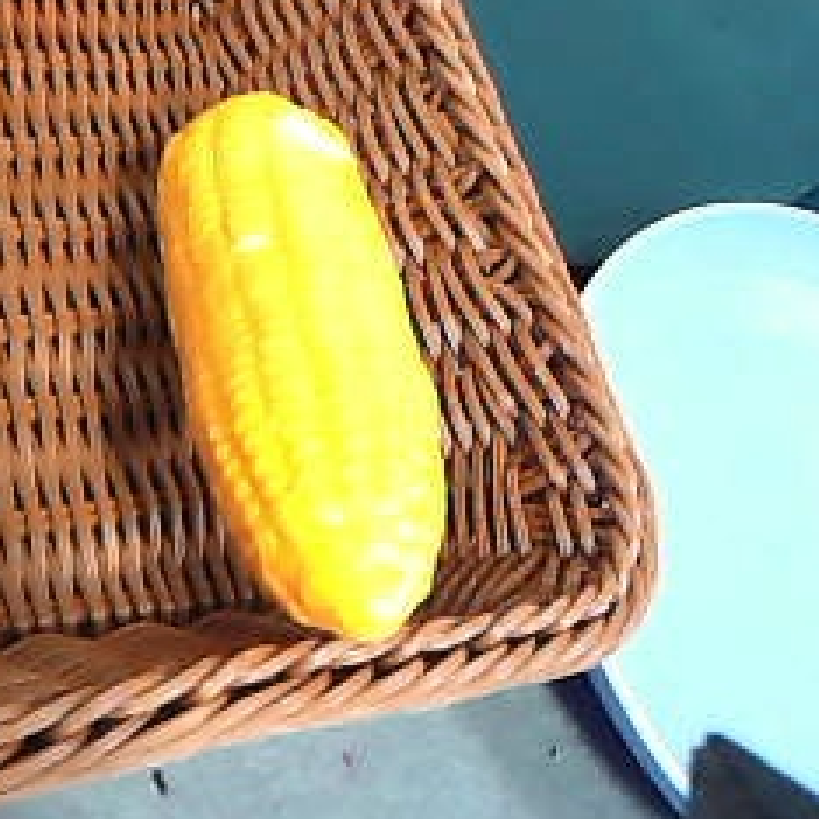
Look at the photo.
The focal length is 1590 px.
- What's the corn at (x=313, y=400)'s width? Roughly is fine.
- The corn at (x=313, y=400): about 2 in.
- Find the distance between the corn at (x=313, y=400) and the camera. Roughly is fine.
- 11 in, roughly.
